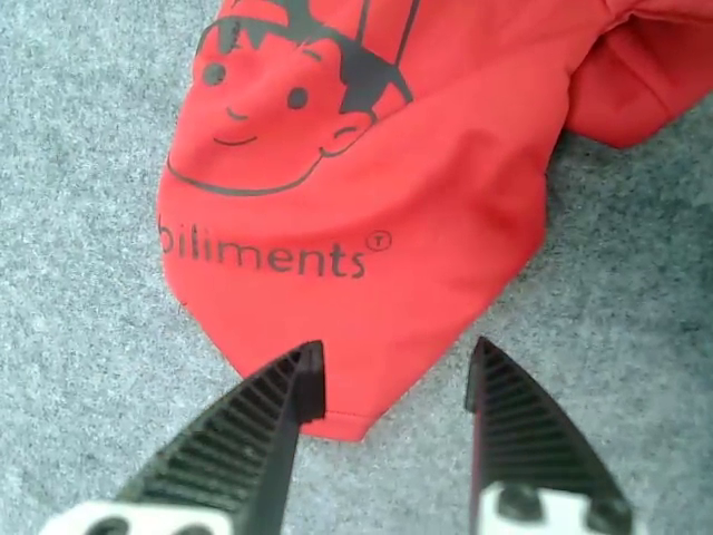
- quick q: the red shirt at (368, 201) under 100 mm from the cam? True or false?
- False.
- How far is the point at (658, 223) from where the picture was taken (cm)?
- 21.2 cm.
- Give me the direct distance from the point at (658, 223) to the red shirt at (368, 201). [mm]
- 122 mm.
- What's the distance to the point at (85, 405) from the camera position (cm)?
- 28.0 cm.
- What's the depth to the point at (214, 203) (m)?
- 0.224 m.
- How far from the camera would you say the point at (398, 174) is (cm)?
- 20.1 cm.
